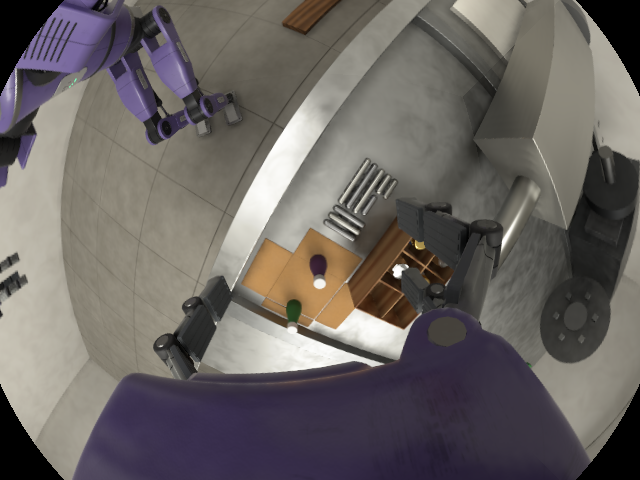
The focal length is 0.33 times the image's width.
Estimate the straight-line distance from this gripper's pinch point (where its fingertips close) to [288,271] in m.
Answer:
0.340

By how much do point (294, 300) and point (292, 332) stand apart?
0.091 metres

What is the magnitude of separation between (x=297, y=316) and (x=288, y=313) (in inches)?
0.88

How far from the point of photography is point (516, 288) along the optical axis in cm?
55.4

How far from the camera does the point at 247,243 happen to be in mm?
386

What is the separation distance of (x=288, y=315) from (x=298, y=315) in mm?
23

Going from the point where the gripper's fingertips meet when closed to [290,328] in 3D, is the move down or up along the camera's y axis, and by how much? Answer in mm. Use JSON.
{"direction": "down", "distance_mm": 165}

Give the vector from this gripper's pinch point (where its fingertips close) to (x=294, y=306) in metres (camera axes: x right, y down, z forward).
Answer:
(-0.053, 0.134, 0.328)

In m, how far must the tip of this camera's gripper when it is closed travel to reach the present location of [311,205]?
0.296

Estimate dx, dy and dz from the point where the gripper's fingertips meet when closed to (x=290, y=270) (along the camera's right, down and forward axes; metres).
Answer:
(-0.061, 0.049, 0.329)

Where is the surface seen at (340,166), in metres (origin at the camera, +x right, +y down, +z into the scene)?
(0.041, -0.146, 0.402)

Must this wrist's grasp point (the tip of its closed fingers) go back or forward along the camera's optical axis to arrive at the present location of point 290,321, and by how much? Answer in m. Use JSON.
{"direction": "forward", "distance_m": 0.286}

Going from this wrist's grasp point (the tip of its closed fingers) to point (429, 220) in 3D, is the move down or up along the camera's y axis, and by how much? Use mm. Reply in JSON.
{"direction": "up", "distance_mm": 30}

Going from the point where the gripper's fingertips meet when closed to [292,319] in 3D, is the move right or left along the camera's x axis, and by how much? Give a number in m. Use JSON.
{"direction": "left", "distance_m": 0.054}

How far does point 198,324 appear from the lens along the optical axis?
0.328ft

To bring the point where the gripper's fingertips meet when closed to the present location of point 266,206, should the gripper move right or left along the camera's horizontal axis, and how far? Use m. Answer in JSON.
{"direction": "left", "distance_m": 0.089}

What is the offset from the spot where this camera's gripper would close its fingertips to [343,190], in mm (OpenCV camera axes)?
(54, -121, 273)

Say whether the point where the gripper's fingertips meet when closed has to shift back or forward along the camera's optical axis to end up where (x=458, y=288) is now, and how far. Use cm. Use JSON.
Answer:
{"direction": "back", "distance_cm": 10.4}

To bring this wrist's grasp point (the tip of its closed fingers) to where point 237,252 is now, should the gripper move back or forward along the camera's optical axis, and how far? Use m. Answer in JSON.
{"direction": "forward", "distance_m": 0.246}

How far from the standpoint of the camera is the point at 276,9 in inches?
29.16
